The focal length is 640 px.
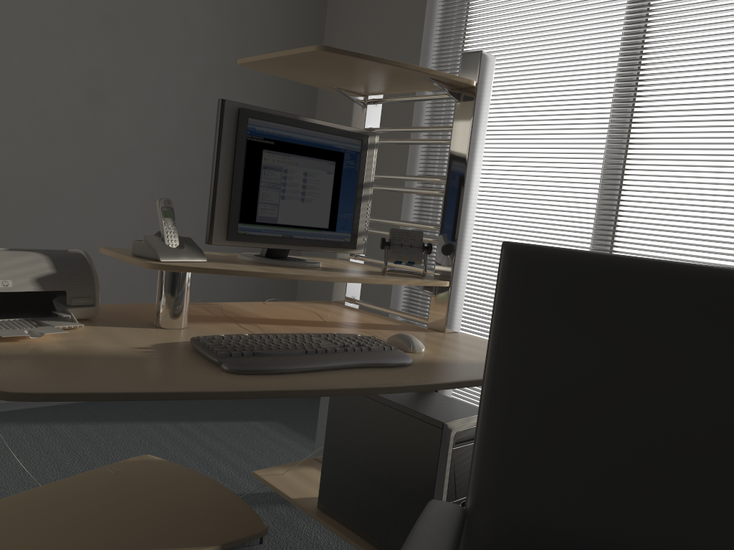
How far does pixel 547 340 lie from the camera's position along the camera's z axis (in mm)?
837

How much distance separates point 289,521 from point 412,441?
718 mm

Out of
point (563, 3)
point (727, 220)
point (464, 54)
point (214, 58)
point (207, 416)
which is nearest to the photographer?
point (464, 54)

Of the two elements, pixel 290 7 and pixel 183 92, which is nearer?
pixel 183 92

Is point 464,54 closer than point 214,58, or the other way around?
point 464,54

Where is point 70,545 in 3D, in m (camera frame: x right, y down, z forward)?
(-0.64, 0.58, 1.37)

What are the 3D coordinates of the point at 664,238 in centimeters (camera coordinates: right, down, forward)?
(116, -14, 247)

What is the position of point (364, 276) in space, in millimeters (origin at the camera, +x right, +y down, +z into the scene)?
(-7, 5, 1733)

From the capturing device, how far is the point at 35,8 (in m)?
2.70

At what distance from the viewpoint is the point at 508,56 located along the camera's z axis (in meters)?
3.01

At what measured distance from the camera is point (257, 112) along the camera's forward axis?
167 centimetres

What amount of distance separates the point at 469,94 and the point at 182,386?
48.1 inches

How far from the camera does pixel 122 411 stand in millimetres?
3005

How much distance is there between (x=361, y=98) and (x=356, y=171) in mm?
402

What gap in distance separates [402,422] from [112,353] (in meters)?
0.79

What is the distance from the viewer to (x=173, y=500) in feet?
5.32

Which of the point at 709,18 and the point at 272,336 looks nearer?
the point at 272,336

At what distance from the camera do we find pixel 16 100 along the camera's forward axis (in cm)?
271

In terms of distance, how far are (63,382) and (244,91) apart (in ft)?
8.74

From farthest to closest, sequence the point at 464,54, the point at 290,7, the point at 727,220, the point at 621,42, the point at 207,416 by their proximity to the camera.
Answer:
the point at 290,7 → the point at 207,416 → the point at 621,42 → the point at 727,220 → the point at 464,54

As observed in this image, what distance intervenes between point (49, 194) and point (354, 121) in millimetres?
1523

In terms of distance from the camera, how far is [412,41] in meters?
3.21

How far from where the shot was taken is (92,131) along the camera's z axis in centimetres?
293
